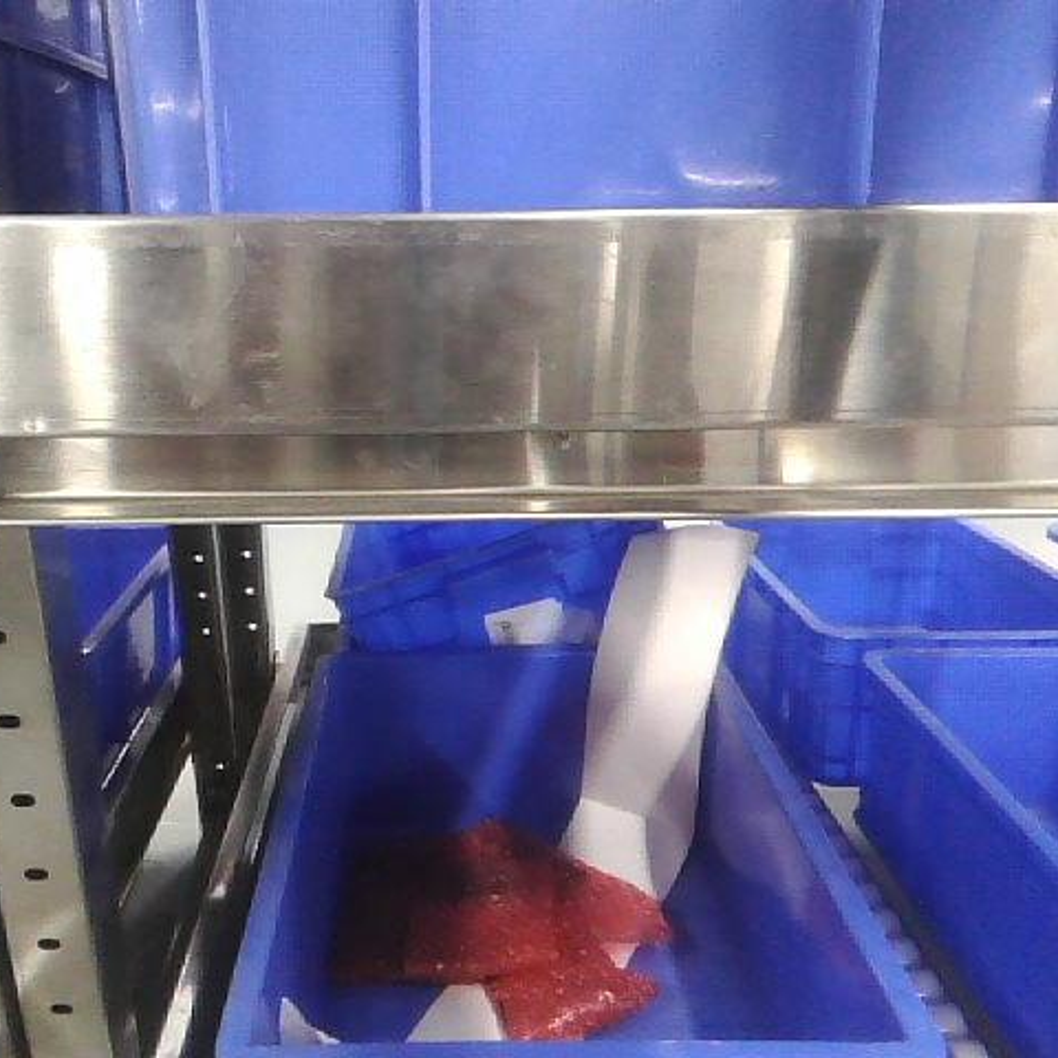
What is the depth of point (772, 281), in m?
0.342
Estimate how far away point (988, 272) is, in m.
0.340
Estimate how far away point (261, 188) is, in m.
0.348
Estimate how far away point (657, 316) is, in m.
0.343
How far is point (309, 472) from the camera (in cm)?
38.9
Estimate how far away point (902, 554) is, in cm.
141.6
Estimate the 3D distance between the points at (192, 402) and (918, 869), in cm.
78.8
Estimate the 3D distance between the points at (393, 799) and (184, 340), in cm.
71.8
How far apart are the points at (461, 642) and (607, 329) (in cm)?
68.3
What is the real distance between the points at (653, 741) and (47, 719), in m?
0.546
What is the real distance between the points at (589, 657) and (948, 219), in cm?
65.7
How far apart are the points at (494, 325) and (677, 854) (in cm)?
70.2
